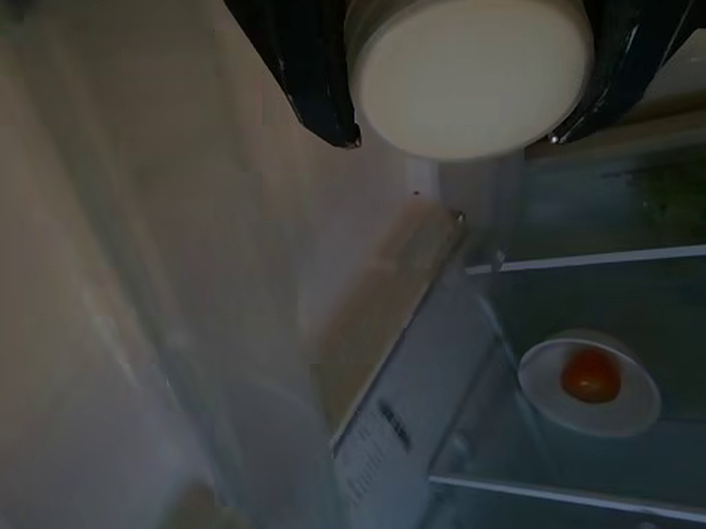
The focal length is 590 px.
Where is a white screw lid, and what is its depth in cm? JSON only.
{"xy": [466, 64], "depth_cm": 8.0}
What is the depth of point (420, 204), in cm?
55.4
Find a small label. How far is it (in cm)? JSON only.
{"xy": [380, 440], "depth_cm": 46.0}
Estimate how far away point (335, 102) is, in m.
0.085
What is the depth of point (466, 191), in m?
0.576
